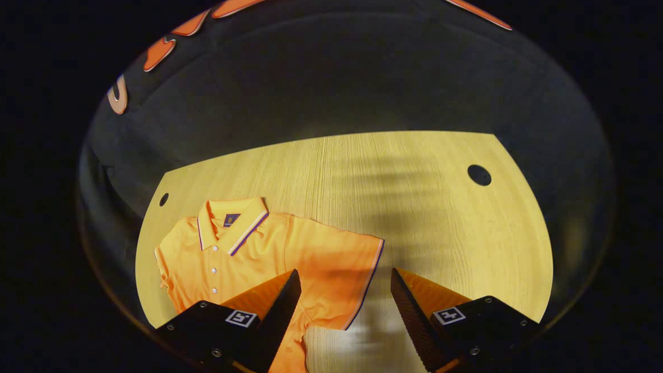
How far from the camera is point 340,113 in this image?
0.323 meters

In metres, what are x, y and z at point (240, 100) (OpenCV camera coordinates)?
(-0.176, -0.187, 0.278)

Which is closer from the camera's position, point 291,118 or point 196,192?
point 291,118

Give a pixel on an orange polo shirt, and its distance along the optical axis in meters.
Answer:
(251, 253), 0.234 meters

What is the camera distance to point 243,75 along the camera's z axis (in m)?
0.225

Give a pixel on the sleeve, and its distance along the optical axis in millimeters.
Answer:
[346,276], 205 millimeters

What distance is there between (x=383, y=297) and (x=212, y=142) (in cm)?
51.3

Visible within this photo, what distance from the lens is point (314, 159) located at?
352mm

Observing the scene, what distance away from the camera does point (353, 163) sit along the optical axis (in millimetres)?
327

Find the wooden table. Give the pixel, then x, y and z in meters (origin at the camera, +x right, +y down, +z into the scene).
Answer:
(419,202), at (0.133, 0.027, 0.251)

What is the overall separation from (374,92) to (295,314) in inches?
15.88

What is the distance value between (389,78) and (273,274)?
378 mm

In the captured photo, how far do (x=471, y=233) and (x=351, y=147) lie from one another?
280 millimetres

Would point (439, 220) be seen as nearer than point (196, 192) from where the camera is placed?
Yes

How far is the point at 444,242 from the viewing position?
20.1 centimetres

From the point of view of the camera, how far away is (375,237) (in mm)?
231

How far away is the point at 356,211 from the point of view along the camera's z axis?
26.4 centimetres

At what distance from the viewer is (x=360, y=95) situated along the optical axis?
0.277 m

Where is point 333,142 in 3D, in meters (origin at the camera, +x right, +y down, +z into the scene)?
(0.003, -0.107, 0.376)

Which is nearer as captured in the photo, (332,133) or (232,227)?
(232,227)
